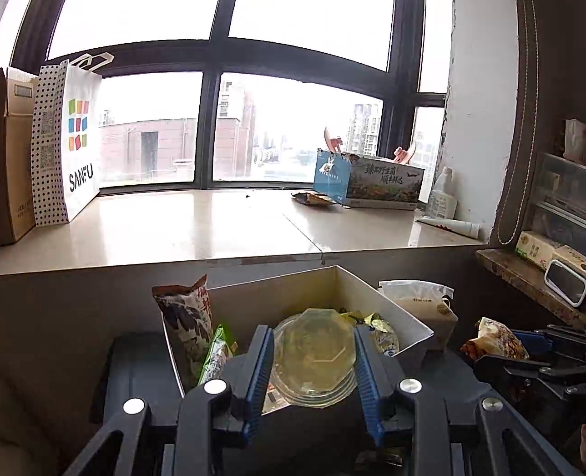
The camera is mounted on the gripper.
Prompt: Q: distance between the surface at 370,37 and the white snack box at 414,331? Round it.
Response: 1.10 m

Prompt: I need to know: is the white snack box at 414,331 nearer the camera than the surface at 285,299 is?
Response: yes

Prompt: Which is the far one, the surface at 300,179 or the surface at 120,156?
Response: the surface at 300,179

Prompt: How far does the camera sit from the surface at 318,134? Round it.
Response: 1.02 m

